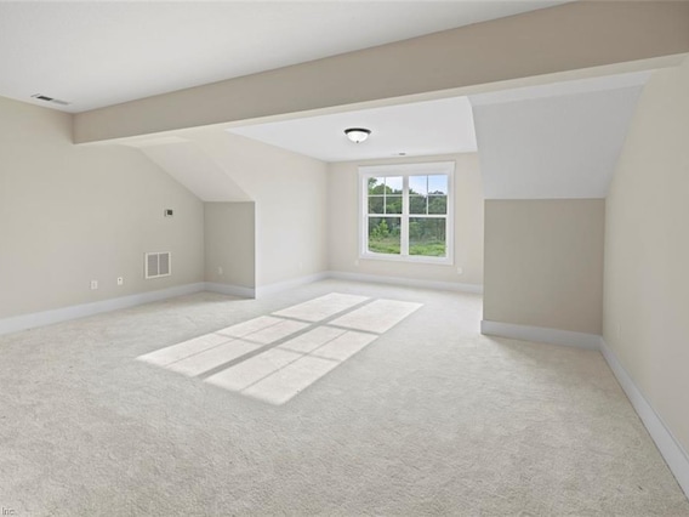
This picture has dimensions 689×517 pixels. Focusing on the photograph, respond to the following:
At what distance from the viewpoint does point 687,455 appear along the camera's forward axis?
1873 mm

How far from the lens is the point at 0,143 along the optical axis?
435 cm

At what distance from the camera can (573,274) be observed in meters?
4.01

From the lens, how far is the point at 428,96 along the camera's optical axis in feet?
8.90

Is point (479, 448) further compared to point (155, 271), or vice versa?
point (155, 271)

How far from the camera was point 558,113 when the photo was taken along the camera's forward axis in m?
3.19

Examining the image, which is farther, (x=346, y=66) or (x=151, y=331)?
(x=151, y=331)

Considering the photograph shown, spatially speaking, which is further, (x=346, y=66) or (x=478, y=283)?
(x=478, y=283)

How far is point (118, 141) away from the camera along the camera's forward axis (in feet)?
15.3

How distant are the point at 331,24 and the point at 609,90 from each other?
208 cm

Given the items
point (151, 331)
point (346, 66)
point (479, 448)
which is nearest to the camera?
point (479, 448)

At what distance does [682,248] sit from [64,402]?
13.1 feet

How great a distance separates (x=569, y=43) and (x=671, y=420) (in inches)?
85.1

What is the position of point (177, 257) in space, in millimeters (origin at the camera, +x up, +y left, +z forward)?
(10, 2692, 6537)

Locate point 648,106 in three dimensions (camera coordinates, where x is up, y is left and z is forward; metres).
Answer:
(1.03, -2.06, 2.61)

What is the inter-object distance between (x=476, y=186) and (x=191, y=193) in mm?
4853

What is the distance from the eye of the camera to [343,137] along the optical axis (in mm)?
5747

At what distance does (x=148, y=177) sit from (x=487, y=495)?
5.92 metres

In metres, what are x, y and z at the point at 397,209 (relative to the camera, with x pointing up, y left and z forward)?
(0.97, -1.05, 7.79)

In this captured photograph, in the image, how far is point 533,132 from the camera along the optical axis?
345 cm

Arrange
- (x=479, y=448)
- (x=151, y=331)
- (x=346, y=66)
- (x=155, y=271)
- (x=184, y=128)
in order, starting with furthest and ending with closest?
(x=155, y=271) > (x=151, y=331) > (x=184, y=128) > (x=346, y=66) > (x=479, y=448)

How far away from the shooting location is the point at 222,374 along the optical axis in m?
3.38

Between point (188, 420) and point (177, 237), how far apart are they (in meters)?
4.44
